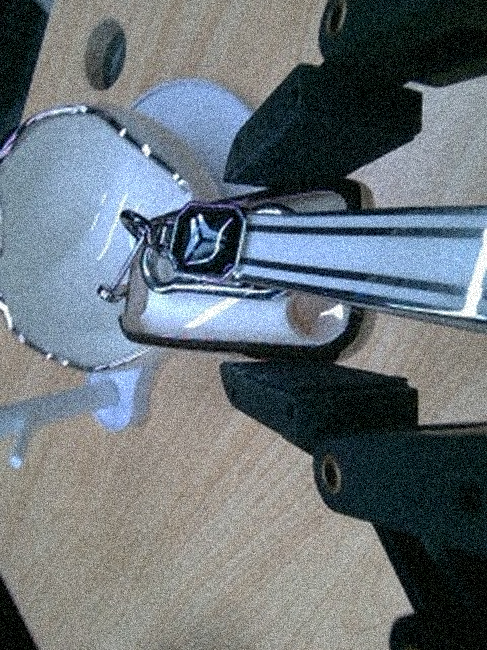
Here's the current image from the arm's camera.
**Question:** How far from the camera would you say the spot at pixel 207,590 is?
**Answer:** Around 0.32 m.

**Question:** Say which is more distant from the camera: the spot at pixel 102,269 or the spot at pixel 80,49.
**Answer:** The spot at pixel 80,49.

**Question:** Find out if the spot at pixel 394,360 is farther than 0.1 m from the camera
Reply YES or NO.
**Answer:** YES.

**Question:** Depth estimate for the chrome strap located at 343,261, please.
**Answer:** Around 0.07 m.

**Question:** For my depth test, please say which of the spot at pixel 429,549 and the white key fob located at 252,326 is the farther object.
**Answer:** The white key fob located at 252,326.

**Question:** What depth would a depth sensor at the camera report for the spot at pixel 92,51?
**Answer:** Around 0.34 m.

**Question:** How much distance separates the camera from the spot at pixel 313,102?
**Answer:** Around 0.07 m.

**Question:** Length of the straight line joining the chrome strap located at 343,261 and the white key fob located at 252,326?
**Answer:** Around 0.03 m.

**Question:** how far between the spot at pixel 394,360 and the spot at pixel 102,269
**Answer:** Around 0.18 m.

